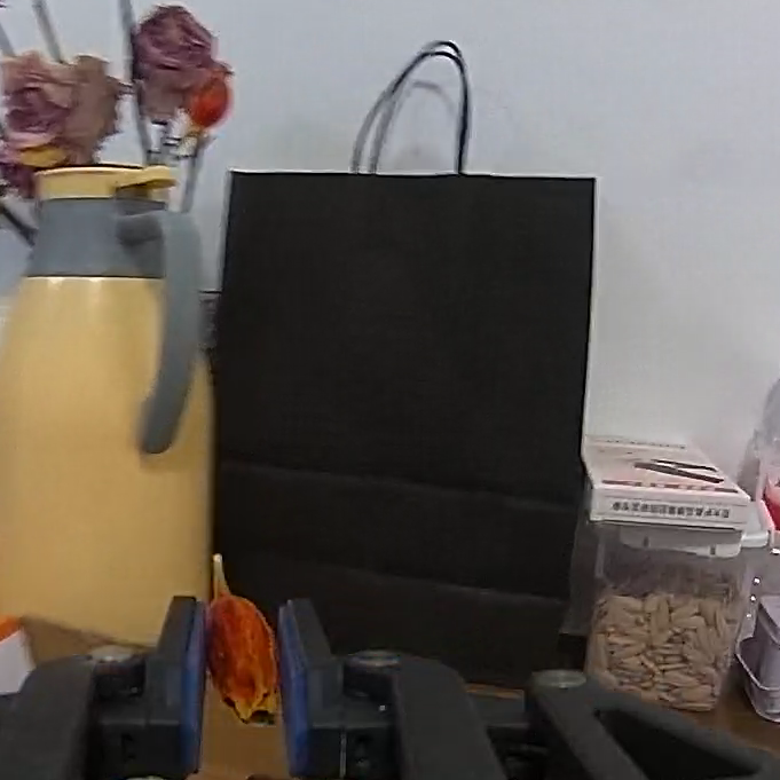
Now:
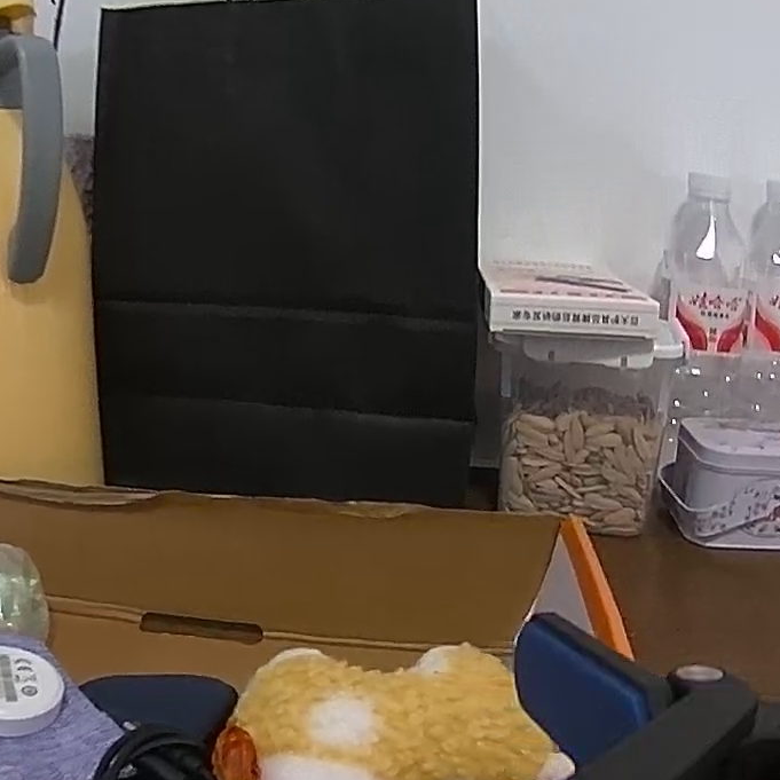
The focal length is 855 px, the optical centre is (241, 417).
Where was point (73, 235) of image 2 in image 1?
[200, 400]
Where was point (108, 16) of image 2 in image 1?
[237, 179]
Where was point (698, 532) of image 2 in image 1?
[769, 708]
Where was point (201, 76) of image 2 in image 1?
[325, 248]
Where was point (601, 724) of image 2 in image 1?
on the gripper
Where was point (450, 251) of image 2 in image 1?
[555, 434]
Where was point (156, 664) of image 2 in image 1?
out of view
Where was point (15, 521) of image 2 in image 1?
hidden
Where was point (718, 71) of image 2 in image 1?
out of view
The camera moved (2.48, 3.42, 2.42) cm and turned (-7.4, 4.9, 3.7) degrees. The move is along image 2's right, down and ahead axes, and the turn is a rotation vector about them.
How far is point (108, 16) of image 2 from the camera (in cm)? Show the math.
Same point in image 1: (237, 179)
Lens distortion: too large to triangulate
Depth ≈ 52.5 cm
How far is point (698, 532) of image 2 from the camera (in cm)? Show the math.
Same point in image 1: (769, 708)
Lens distortion: too large to triangulate
Depth ≈ 46.7 cm
